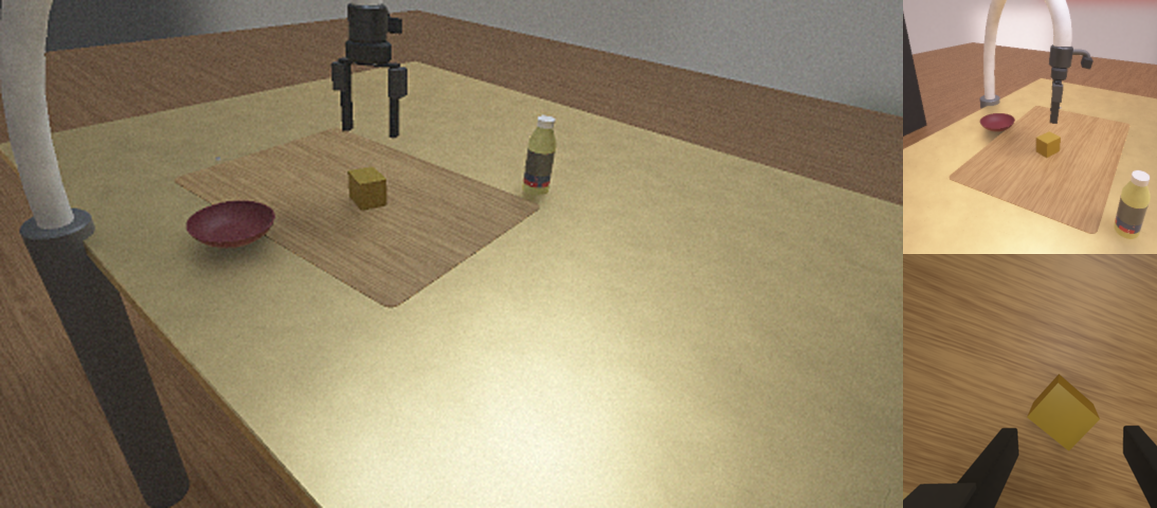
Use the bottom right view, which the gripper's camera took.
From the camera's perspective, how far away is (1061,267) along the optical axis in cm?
24.0

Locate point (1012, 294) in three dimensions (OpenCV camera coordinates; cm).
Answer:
(-1.8, -9.6, 25.4)

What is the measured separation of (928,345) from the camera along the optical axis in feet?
0.92

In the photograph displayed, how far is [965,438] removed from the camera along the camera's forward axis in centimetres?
30.0

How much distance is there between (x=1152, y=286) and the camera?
0.23 m

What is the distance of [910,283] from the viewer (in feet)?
0.88

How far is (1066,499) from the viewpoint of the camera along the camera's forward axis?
300 millimetres

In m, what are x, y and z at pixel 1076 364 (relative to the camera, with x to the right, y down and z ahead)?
(0.056, -0.020, 0.259)

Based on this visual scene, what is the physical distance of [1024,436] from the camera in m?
0.29

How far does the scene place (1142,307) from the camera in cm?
23.5

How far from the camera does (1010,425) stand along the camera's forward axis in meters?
0.29

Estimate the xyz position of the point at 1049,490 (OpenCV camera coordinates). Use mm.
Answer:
(28, 149, 300)
